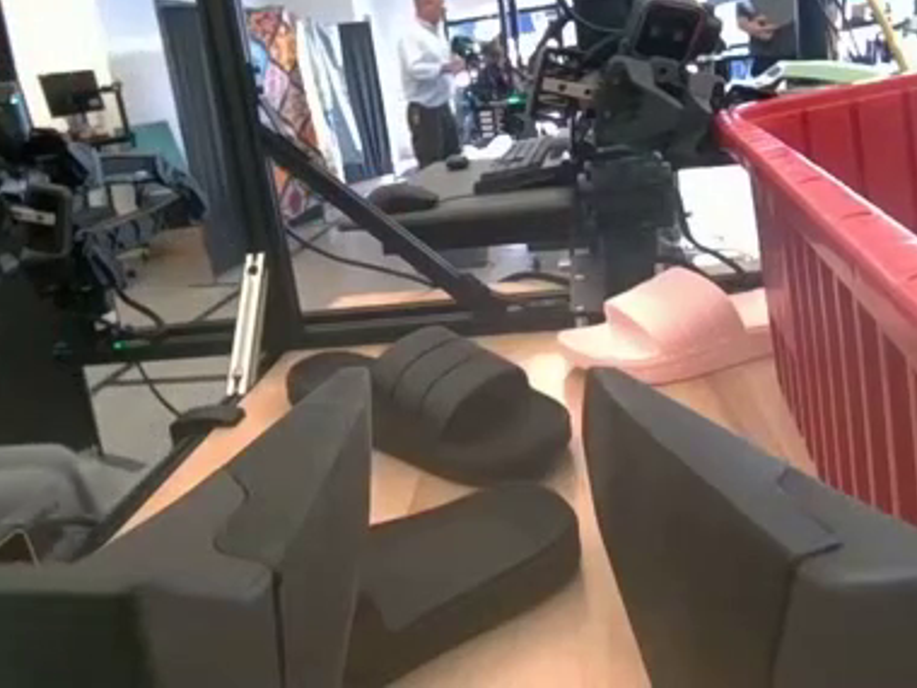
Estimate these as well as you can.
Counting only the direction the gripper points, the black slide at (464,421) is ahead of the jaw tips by 34.2 cm.
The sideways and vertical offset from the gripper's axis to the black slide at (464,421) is 2.0 cm to the right and 22.2 cm down.
